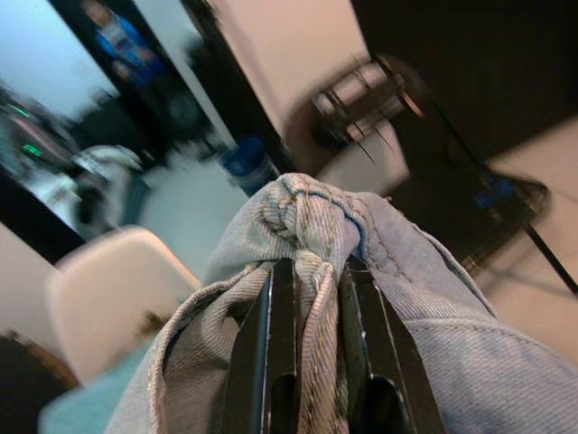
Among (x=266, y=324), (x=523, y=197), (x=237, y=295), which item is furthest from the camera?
(x=523, y=197)

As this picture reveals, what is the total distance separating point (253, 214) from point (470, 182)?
854 millimetres

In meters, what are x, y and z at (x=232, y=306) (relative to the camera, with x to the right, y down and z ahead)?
(-0.017, 0.025, 0.101)

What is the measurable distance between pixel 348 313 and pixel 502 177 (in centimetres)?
88.5

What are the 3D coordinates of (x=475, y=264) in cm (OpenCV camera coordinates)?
(34.7, 9.1, 70.0)

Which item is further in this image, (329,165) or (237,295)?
(329,165)

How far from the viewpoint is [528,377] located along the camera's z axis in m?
0.083

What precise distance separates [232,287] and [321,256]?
2.7cm

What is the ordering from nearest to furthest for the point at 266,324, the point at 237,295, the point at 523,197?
the point at 266,324 → the point at 237,295 → the point at 523,197

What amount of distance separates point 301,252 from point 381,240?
0.107 ft

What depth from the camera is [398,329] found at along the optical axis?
0.078 metres

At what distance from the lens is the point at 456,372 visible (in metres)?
0.085

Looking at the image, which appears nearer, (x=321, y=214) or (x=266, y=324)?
(x=266, y=324)

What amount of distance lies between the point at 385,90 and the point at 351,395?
2.747ft

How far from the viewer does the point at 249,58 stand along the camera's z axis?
919 millimetres

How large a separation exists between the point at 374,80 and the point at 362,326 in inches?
33.08

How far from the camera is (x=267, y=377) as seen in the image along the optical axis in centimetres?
6.7

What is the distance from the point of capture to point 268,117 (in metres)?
1.004

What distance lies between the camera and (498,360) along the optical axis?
0.280ft

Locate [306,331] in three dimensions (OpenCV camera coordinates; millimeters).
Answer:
(3, 25, 82)

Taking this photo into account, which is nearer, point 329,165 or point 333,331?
point 333,331

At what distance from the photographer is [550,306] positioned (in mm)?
928

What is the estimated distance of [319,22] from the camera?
3.007 feet
